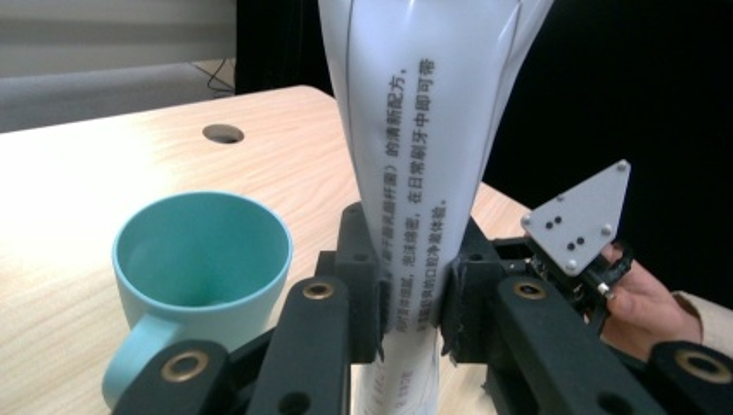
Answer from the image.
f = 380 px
Can you tell how far the white toothpaste tube seen at (424, 146) is from the camera?
approximately 6.5 centimetres

Which object lies further away from the lens, point (249, 286) or point (154, 248)?
point (249, 286)

How far is point (152, 35) away from the white toothpaste tube seen at (424, 146)?
approximately 173.2 centimetres

Let me know the depth of the cup seen at (196, 267).
approximately 24.6 centimetres

delta depth point (152, 35) vs point (439, 208)?
approximately 136.3 centimetres

